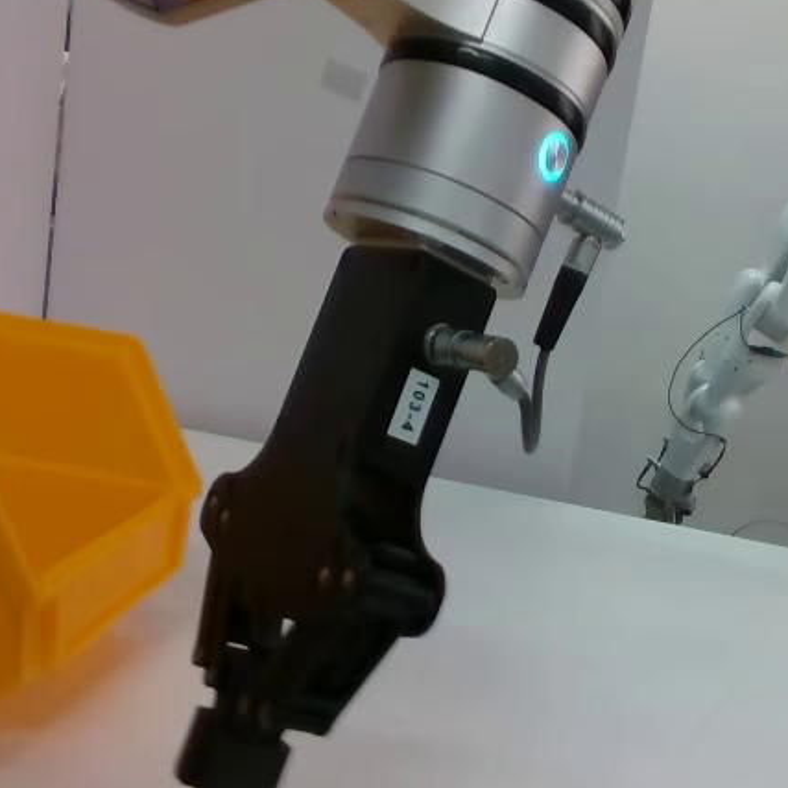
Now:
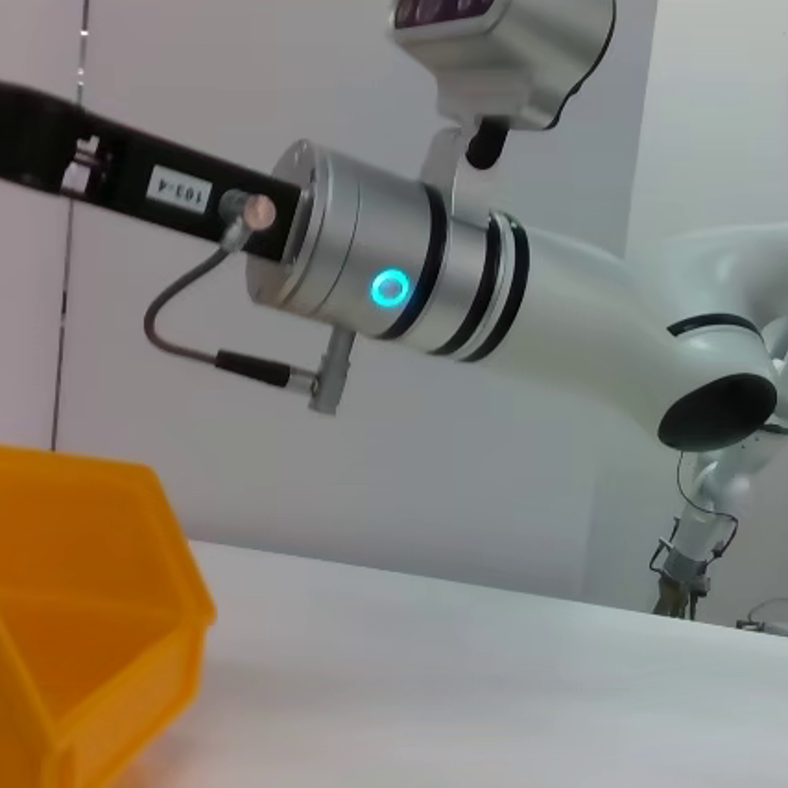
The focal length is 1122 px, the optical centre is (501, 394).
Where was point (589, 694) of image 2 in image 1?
[570, 587]
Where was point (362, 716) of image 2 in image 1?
hidden
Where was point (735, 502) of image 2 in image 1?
[724, 424]
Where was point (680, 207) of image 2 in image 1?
[685, 125]
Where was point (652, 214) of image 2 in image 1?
[656, 132]
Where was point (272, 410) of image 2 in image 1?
[264, 301]
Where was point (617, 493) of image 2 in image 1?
[608, 413]
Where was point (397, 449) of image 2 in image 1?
hidden
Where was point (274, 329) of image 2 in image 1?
[267, 218]
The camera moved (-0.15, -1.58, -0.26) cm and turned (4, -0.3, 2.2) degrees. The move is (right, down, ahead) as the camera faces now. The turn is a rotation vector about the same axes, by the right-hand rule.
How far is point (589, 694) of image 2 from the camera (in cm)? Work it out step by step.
Same point in image 1: (570, 587)
Lens distortion: small
Corrected for the turn = (570, 587) rotated by (-4, 0.3, -2.2) degrees = (586, 666)
Shift in y = 666 - 694 = -28 px
Pixels from centre = 666 - 394 = 272 px
Depth = (focal length * move down - pixels from centre * move ahead) / shift = (1122 * (-1.58) - 272 * (-0.26)) / (-28) = (-1772.76 - (-70.72)) / (-28) = -1702.04 / (-28) = 60.8 cm
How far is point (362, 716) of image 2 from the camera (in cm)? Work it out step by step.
Same point in image 1: hidden, so can't triangulate
Depth by eye ~ 54.7 cm
